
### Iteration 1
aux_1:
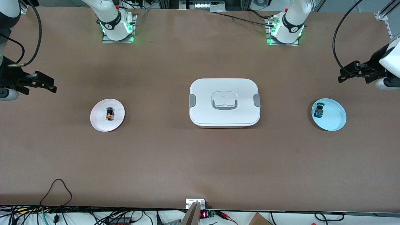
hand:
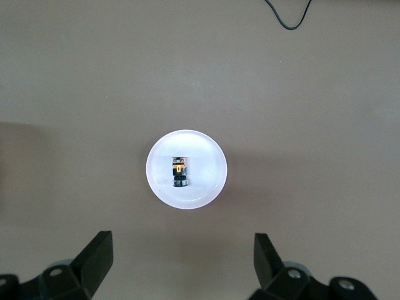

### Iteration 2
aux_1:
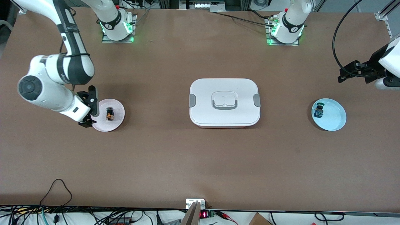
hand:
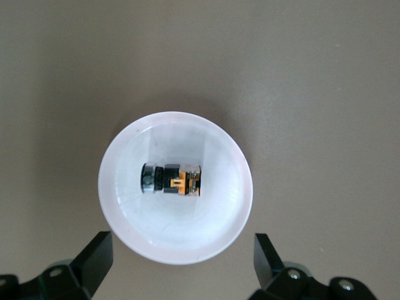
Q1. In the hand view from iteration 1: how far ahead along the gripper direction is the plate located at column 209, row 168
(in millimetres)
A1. 399

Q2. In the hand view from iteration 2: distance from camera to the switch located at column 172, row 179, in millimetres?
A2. 266

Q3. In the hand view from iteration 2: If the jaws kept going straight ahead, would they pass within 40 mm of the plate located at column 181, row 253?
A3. Nope.

